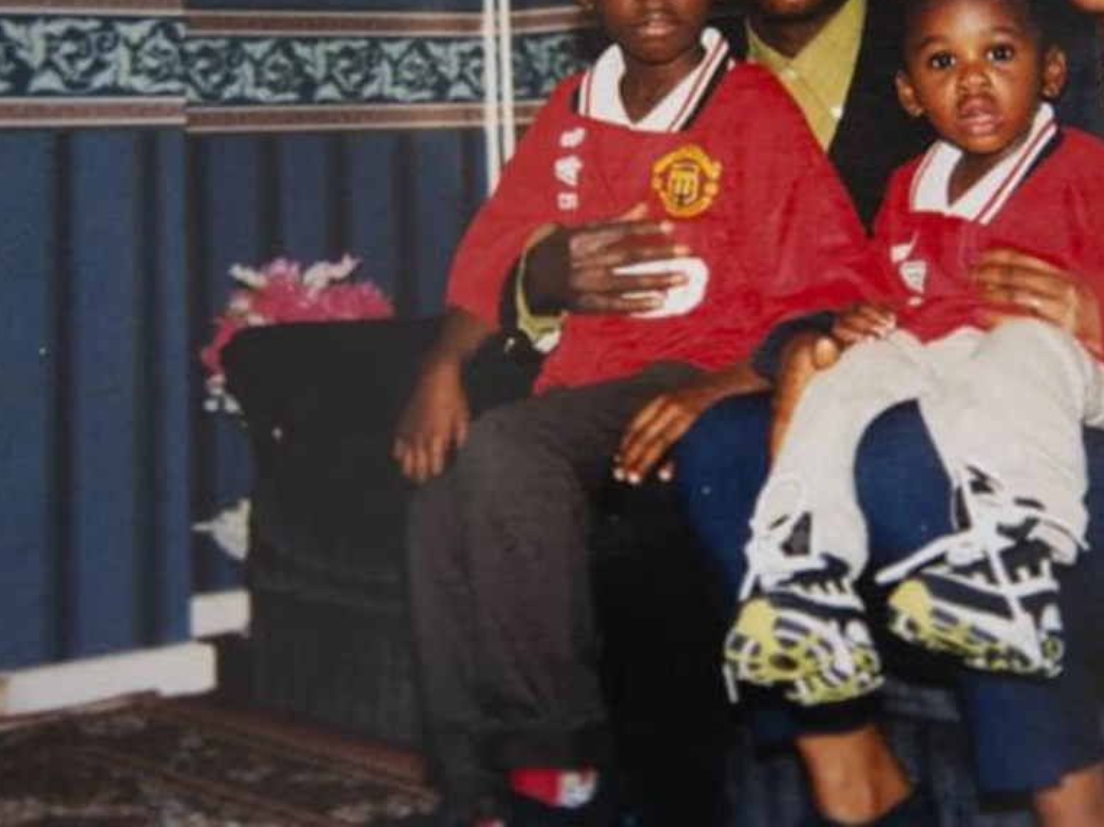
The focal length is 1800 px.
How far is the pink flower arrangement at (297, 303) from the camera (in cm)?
243.8
